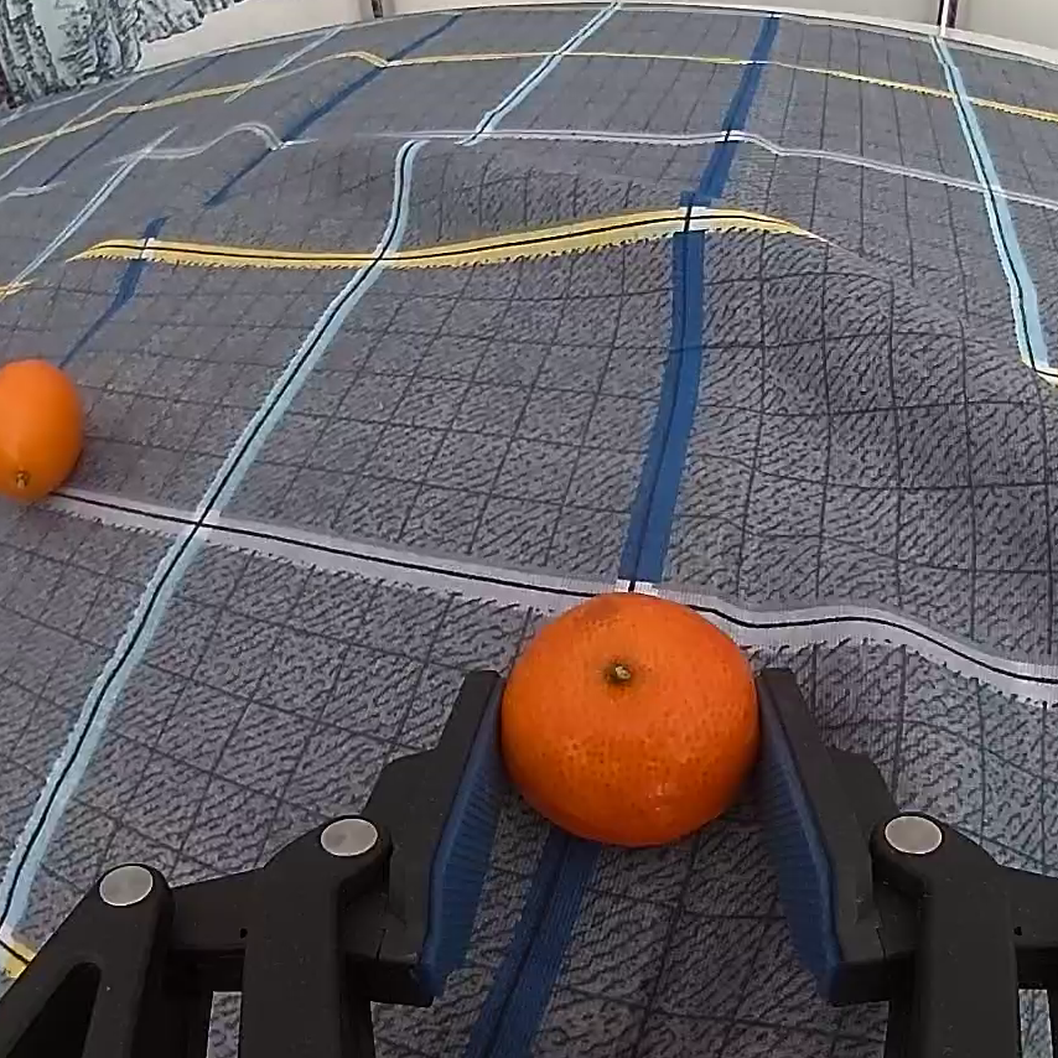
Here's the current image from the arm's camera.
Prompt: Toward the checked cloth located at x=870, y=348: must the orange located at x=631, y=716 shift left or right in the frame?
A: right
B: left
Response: A: right

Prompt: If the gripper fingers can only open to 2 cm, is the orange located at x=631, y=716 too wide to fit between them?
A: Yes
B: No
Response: A: Yes

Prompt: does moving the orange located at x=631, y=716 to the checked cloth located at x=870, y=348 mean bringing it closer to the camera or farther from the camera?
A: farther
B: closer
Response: A: farther

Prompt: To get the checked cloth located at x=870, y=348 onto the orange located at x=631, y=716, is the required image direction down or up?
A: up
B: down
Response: B: down

